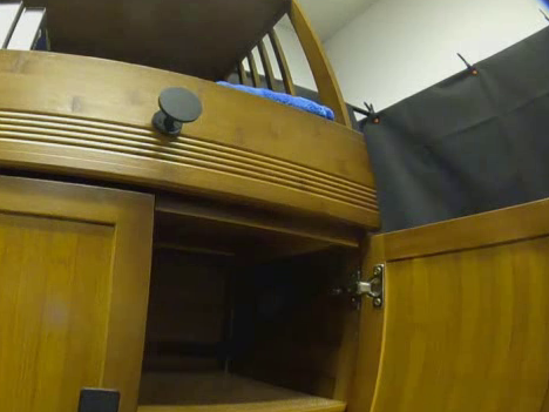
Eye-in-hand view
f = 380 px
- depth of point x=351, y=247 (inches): 17.7
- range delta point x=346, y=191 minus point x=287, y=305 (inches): -4.4
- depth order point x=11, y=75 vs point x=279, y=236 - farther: point x=279, y=236
